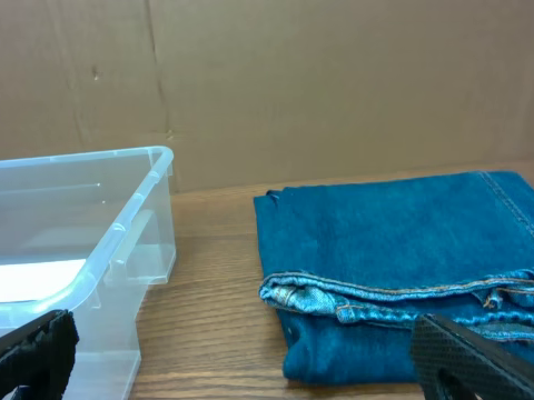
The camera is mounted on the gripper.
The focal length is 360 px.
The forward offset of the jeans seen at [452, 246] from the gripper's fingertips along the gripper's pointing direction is 0.214m.
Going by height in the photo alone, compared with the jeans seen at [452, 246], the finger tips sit lower.
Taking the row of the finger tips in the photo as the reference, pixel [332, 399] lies below it.
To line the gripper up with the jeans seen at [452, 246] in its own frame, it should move 0.193m right and 0.107m down.
